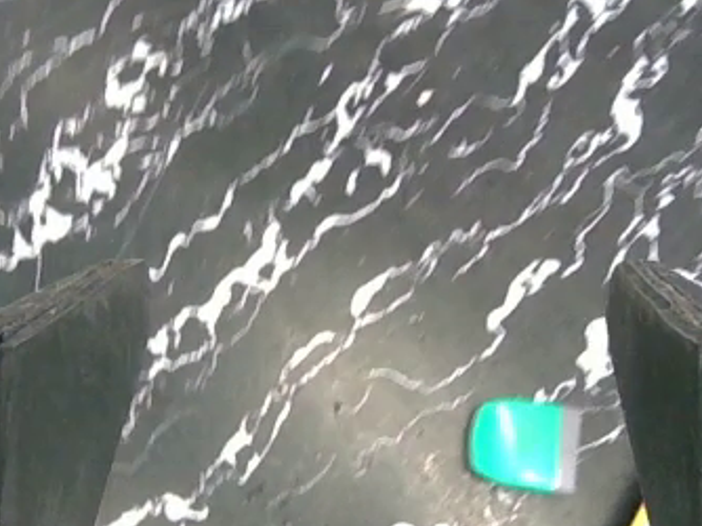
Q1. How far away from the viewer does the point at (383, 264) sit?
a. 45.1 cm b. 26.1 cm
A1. a

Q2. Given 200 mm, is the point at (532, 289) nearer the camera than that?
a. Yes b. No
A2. b

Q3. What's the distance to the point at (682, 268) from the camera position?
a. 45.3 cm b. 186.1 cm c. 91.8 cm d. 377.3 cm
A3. a

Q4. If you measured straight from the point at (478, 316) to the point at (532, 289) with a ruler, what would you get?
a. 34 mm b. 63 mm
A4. a

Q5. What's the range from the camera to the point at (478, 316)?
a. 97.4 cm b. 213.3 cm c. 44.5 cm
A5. c

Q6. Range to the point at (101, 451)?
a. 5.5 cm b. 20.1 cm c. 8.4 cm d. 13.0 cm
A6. d

